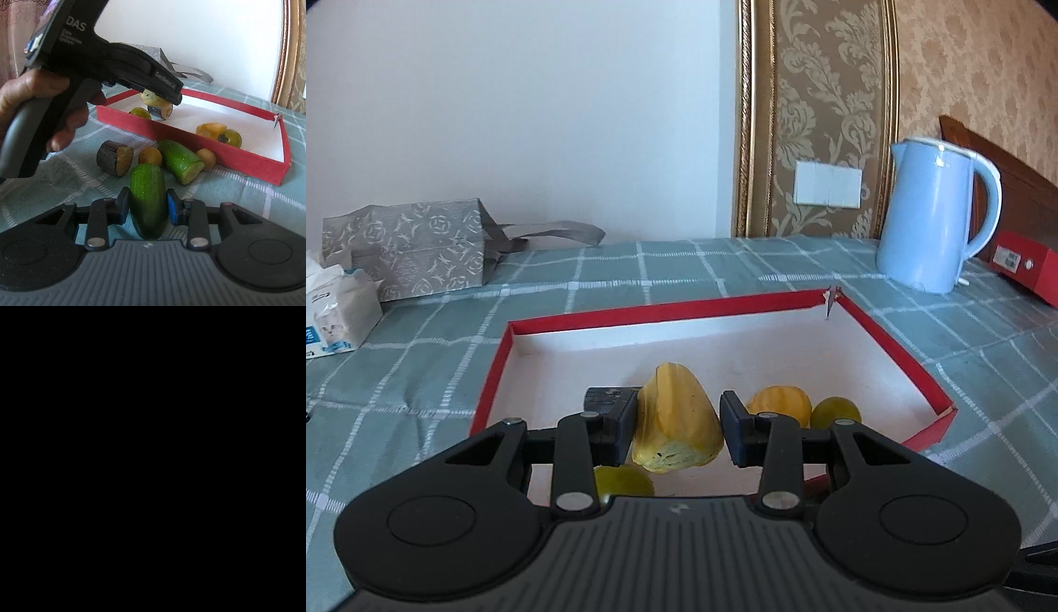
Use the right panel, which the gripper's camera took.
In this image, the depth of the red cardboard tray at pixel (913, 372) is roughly 23.4 centimeters.
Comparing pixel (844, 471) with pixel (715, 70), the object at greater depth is pixel (715, 70).
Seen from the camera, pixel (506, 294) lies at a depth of 40.2 centimeters.
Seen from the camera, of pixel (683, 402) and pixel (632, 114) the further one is pixel (632, 114).
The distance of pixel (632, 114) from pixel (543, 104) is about 18.1 centimeters.
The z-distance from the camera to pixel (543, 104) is 57.6 centimeters.
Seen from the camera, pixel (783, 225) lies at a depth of 69.2 centimeters.
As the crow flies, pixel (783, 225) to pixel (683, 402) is 63.9 centimeters.
